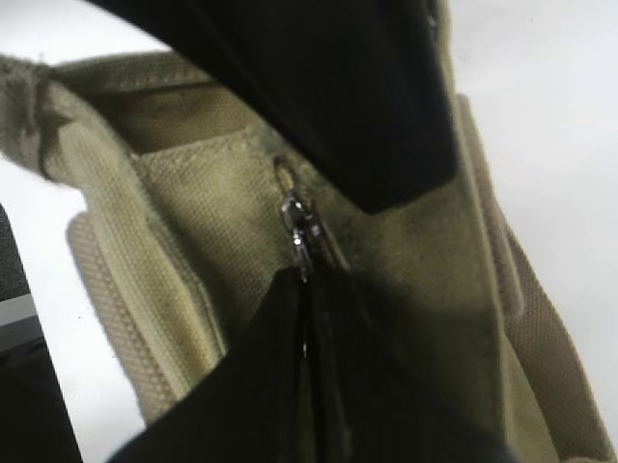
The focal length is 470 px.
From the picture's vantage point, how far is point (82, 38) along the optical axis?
0.327 meters

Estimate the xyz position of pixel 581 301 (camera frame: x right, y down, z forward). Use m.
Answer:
(0.154, 0.050, 0.272)

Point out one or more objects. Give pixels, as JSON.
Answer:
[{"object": "zipper", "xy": [300, 236]}]

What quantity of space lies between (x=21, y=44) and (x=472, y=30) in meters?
0.304

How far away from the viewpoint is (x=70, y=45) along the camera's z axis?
0.327m

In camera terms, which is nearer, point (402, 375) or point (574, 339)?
point (402, 375)

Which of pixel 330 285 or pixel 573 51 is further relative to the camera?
pixel 573 51

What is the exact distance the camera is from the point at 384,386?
7.2 cm

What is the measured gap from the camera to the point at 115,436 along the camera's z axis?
0.276 meters

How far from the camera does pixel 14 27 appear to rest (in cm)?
33.3

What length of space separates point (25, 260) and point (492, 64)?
319 millimetres

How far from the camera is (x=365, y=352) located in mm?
82

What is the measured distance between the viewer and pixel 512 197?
284 mm

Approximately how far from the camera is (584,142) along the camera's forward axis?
0.943ft

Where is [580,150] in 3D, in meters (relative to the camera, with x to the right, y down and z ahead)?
(0.162, -0.038, 0.287)

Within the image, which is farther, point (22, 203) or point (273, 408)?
point (22, 203)

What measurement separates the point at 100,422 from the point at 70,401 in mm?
22

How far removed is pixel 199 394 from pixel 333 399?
0.066 feet
